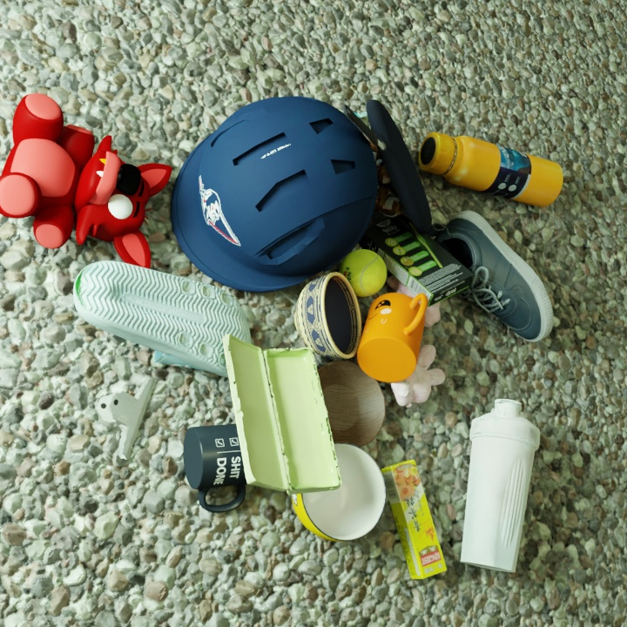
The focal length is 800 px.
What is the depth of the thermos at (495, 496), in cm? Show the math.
Opposite edges: (511, 399), (480, 567)
Real size parallel to the image plane ≈ 23.2 cm
Size in pixels = √((511 − 480)² + (567 − 399)²) = 171 px
Depth = focal length × real size / size in pixels = 800 × 23.2 / 171 = 108.5 cm
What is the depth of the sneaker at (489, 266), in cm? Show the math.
Opposite edges: (446, 225), (549, 333)
Real size parallel to the image plane ≈ 22.1 cm
Size in pixels = √((549 − 446)² + (333 − 225)²) = 149 px
Depth = focal length × real size / size in pixels = 800 × 22.1 / 149 = 118.7 cm
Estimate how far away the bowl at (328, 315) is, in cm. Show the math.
Opposite edges: (330, 272), (330, 359)
Real size parallel to the image plane ≈ 11.4 cm
Size in pixels = 359 − 272 = 87 px
Depth = focal length × real size / size in pixels = 800 × 11.4 / 87 = 104.8 cm
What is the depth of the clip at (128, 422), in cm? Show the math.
Opposite edges: (149, 376), (118, 458)
Real size parallel to the image plane ≈ 10.1 cm
Size in pixels = √((149 − 118)² + (458 − 376)²) = 88 px
Depth = focal length × real size / size in pixels = 800 × 10.1 / 88 = 91.8 cm
